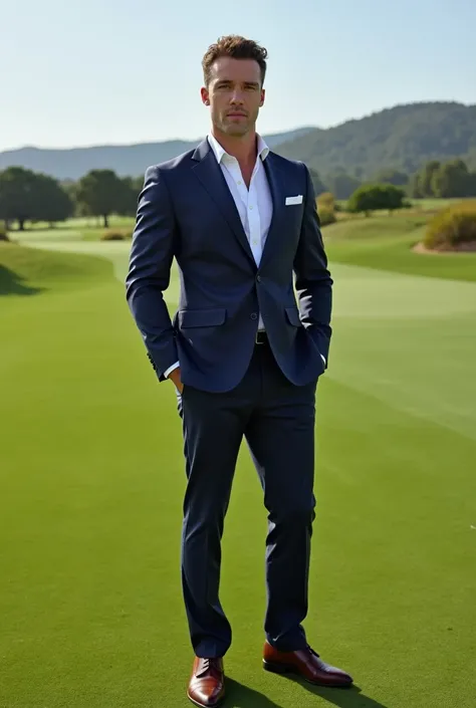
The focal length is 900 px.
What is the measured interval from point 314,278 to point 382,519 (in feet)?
5.67

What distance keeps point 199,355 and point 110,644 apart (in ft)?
3.79

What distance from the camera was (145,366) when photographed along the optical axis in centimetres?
969

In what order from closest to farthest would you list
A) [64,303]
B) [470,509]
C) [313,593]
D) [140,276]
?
[140,276]
[313,593]
[470,509]
[64,303]

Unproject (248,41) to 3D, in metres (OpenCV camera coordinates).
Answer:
(0.04, -1.08, 3.10)

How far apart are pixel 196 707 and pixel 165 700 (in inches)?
4.5

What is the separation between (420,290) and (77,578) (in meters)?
16.5

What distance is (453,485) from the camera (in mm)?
5195

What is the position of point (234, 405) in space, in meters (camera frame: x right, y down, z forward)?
(-0.01, 0.18, 3.10)

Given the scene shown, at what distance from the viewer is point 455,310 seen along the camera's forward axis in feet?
48.4

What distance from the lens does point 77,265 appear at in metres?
28.3

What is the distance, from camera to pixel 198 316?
313 centimetres

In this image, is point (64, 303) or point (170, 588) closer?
point (170, 588)

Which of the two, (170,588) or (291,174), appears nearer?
(291,174)

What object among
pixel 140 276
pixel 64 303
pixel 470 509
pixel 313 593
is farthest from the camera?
pixel 64 303

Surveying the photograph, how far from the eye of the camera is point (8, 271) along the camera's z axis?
1002 inches

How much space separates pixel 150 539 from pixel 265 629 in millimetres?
1238

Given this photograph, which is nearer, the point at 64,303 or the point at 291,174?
the point at 291,174

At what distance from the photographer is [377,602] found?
12.1 ft

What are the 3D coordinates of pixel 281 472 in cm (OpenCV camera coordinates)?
(15, 42, 317)

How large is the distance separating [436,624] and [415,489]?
1.68m

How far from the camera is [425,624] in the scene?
11.4ft

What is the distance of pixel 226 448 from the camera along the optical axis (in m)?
3.15
